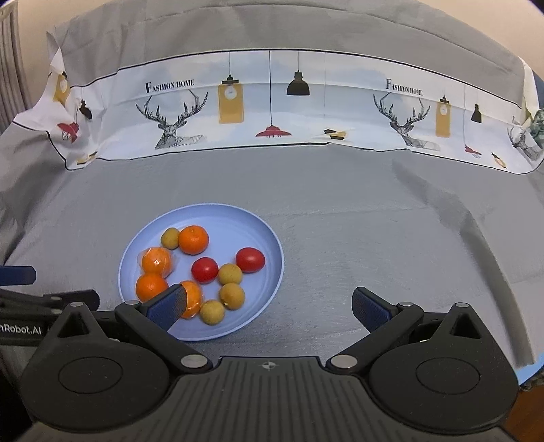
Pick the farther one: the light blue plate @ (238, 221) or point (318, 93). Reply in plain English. The more distant is point (318, 93).
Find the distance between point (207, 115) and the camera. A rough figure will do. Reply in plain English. Its depth is about 60cm.
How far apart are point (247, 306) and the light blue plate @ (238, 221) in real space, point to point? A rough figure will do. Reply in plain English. Estimated: 13cm.
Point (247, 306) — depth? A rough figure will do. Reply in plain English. Point (247, 306) sits about 27cm away.
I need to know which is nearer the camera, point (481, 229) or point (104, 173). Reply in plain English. The closer one is point (481, 229).
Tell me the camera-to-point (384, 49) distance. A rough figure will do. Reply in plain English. Around 50cm.
